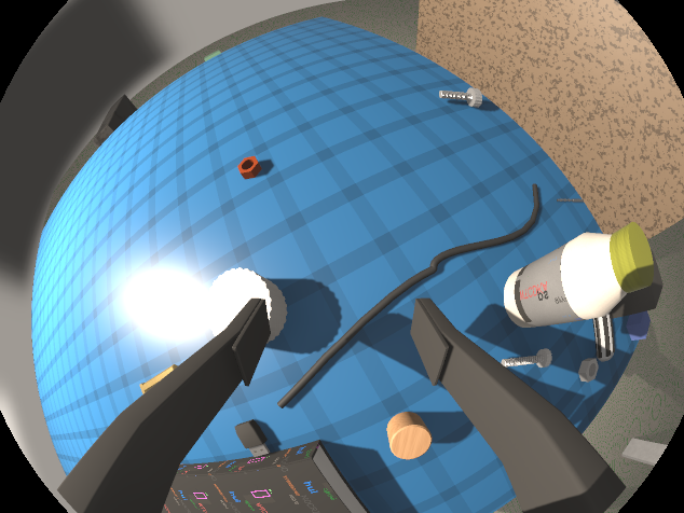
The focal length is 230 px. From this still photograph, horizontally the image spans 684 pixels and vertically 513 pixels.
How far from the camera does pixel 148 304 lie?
0.172 metres

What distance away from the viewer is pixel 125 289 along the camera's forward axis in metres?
0.181

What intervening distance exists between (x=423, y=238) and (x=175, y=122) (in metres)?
0.405

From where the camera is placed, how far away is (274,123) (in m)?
0.224

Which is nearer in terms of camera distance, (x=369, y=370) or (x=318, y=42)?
(x=369, y=370)

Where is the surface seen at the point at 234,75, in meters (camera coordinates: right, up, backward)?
(-0.187, 0.315, -0.292)

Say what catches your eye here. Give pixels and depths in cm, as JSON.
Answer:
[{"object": "nut", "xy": [246, 165], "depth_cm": 20.0}, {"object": "cylinder", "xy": [408, 435], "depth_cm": 10.1}, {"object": "bottle", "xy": [579, 278], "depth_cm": 6.9}, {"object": "plug", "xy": [252, 438], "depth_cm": 12.1}, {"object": "bolt", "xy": [539, 359], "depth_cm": 11.5}, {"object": "cap", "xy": [237, 294], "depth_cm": 13.5}]

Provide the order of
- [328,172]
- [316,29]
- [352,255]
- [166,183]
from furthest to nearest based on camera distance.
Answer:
[316,29]
[166,183]
[328,172]
[352,255]

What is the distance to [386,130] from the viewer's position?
20.2 cm

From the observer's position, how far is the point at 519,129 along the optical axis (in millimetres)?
193

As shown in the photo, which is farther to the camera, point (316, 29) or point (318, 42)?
point (316, 29)

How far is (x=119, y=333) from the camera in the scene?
165 mm

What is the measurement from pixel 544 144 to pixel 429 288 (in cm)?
61.7

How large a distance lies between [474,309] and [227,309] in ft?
0.543

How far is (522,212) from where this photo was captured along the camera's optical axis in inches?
6.35

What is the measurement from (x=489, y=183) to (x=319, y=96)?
0.210 m

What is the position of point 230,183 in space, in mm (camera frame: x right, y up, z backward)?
(-108, 71, -202)

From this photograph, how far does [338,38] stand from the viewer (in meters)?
0.303
